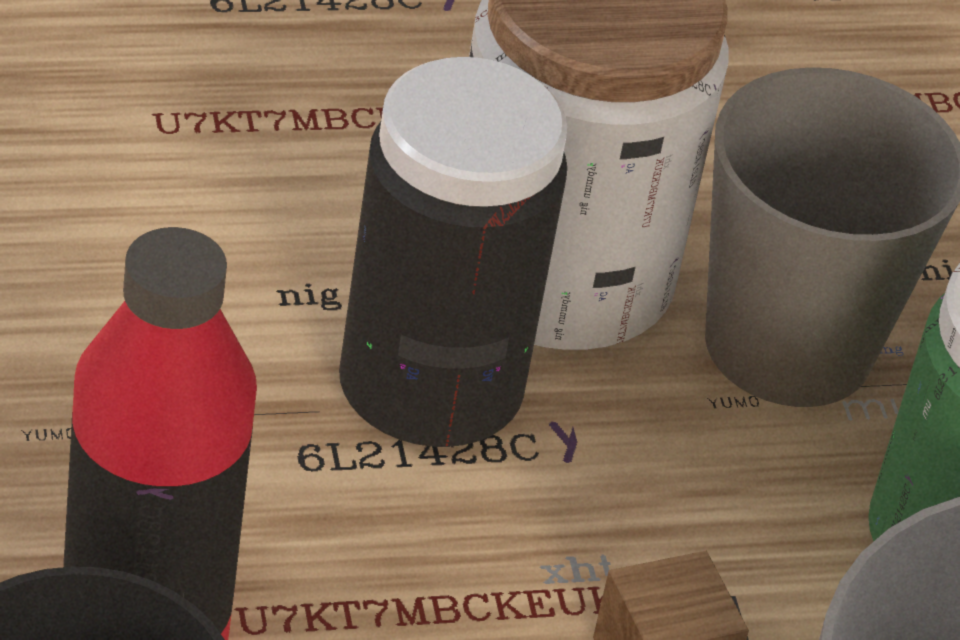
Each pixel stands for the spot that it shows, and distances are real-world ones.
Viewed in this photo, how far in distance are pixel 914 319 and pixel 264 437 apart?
10.13 inches

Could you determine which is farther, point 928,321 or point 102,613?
point 928,321

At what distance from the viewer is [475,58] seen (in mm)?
1118

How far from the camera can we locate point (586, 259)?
1173 millimetres

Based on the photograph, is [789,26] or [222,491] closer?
[222,491]

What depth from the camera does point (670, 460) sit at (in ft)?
3.87

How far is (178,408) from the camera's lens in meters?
0.99

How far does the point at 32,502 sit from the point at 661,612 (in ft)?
0.72

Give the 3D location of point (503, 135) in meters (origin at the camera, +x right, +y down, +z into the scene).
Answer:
(0.008, -0.061, 1.092)

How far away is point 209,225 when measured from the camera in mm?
1237

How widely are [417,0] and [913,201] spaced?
250 millimetres

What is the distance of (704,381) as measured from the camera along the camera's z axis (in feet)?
3.97

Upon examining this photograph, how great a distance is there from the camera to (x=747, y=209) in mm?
1143

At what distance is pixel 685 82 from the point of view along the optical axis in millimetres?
1133

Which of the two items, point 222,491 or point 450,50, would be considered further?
point 450,50

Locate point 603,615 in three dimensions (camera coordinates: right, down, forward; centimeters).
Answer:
(4.1, 9.8, 110.5)

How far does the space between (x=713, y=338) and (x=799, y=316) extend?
0.05 m

